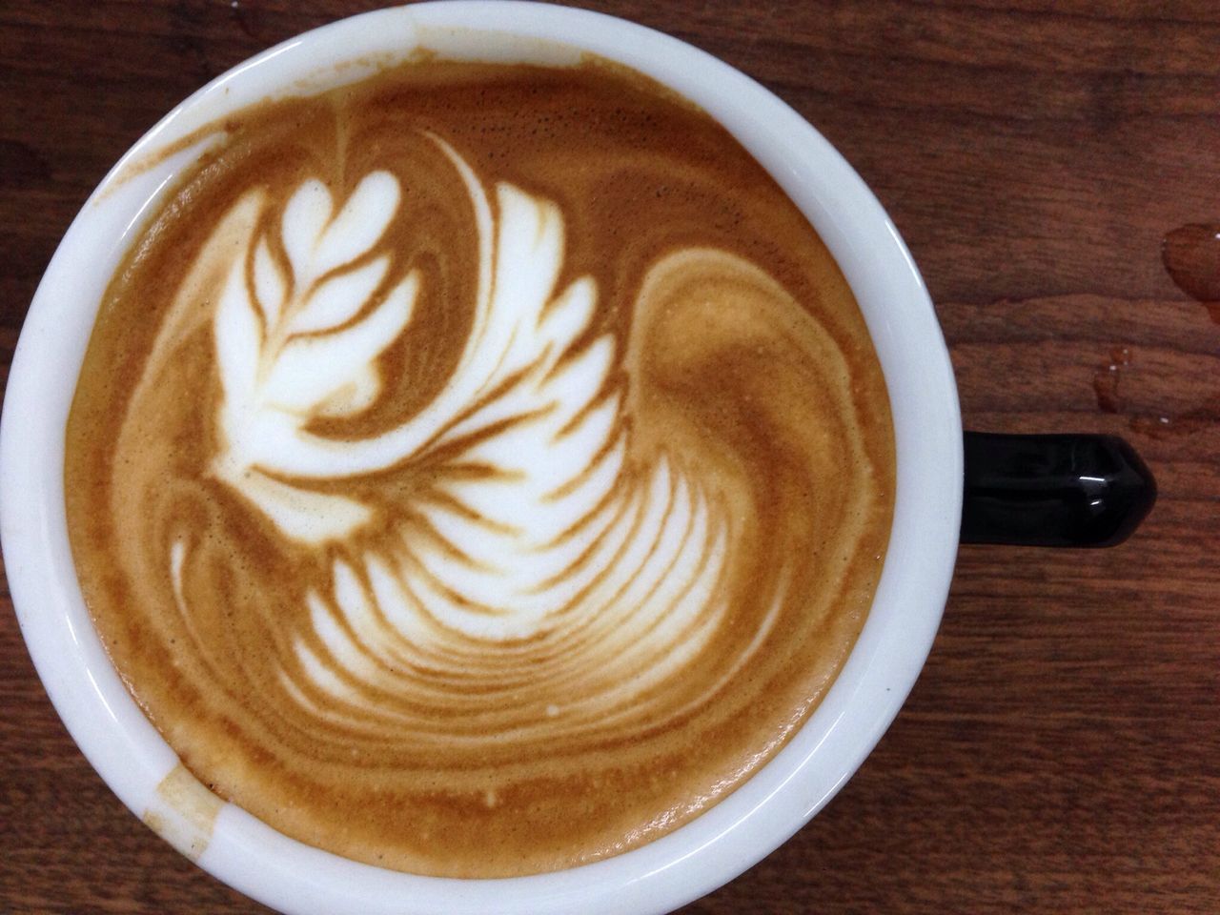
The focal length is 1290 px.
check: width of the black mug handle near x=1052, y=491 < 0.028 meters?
yep

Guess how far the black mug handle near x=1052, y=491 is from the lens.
0.157 meters

